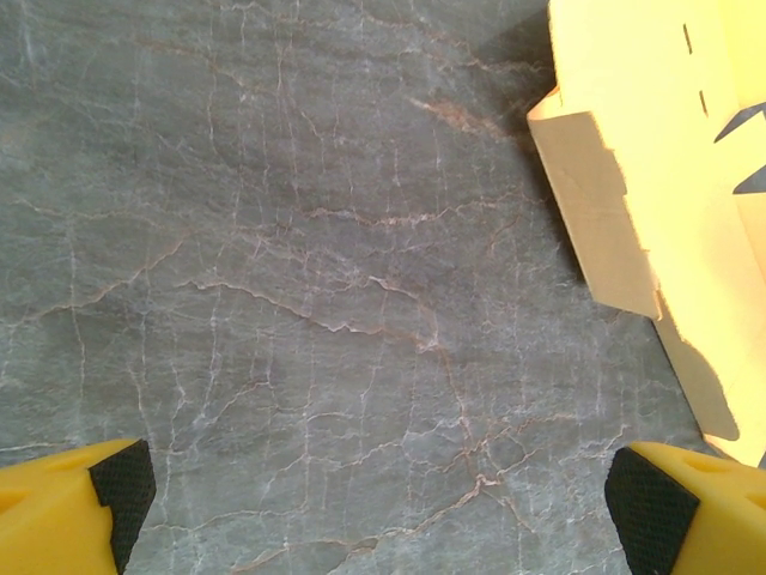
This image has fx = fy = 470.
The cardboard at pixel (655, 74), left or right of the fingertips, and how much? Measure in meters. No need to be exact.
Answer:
Measured left/right from the fingertips, the cardboard at pixel (655, 74) sits 0.16 m to the right.
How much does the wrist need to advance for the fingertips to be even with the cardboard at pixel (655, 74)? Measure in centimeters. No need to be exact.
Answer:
In the gripper's forward direction, the gap from the tips to the cardboard at pixel (655, 74) measures 24 cm.
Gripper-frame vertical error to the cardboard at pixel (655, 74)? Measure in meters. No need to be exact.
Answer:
In the tool frame, the vertical correction needed to align with the cardboard at pixel (655, 74) is 0.07 m up.
